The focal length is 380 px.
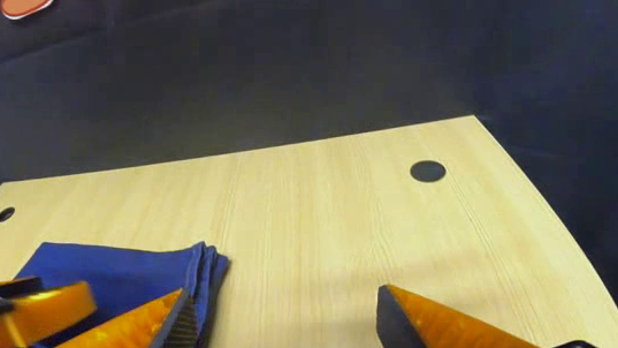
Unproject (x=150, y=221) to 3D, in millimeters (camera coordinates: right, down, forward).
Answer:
(-237, 86, 516)

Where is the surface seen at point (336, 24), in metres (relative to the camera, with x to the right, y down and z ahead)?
(0.043, -0.235, 0.478)

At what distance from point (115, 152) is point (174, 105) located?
18.8 cm

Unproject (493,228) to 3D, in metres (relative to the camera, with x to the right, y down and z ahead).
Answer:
(0.223, 0.079, 0.404)

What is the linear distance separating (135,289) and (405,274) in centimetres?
30.4

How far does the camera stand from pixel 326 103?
22.82 inches

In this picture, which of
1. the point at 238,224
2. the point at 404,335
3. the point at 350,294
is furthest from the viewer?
the point at 238,224

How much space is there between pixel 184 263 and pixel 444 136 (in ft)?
1.479

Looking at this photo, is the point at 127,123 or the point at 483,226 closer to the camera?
the point at 483,226

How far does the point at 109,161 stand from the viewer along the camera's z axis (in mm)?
662

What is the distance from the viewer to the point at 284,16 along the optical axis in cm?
46.6

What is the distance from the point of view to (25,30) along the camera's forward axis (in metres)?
0.435

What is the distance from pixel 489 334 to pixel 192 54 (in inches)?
21.02

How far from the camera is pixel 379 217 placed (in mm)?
460

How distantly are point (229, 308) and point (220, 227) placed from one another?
147mm

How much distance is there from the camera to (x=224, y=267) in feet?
1.375

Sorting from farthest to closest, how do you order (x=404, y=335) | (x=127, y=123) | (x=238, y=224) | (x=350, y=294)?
(x=127, y=123)
(x=238, y=224)
(x=350, y=294)
(x=404, y=335)

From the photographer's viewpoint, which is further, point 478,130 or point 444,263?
point 478,130

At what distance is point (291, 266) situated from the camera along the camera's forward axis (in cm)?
41.3

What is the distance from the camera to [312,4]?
453 mm

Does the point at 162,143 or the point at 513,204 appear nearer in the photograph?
the point at 513,204

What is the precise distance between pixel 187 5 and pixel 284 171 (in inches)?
12.62

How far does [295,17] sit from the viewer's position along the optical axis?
0.468 m
